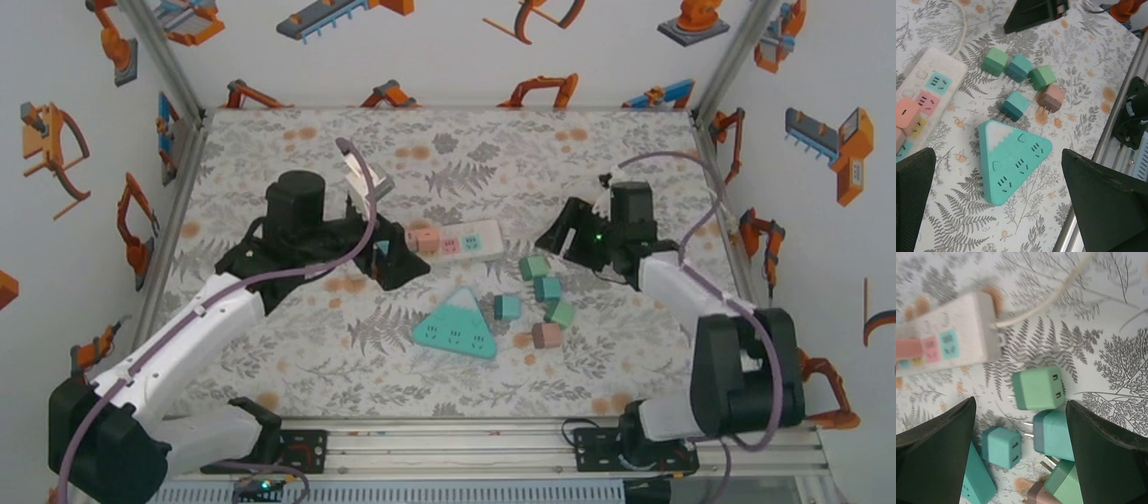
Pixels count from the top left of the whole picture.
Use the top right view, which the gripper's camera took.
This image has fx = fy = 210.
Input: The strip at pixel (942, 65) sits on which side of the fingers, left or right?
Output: For the strip at pixel (942, 65), it's left.
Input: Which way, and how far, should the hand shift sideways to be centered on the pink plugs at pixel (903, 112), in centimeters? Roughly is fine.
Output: Approximately 13cm left.
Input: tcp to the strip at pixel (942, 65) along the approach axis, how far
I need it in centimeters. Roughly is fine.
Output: About 23cm along the axis.
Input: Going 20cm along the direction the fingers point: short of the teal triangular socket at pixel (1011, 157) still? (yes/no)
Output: no
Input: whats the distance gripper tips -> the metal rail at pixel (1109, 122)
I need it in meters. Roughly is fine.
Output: The metal rail at pixel (1109, 122) is 0.42m away.
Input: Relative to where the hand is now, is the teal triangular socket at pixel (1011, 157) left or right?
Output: Right!
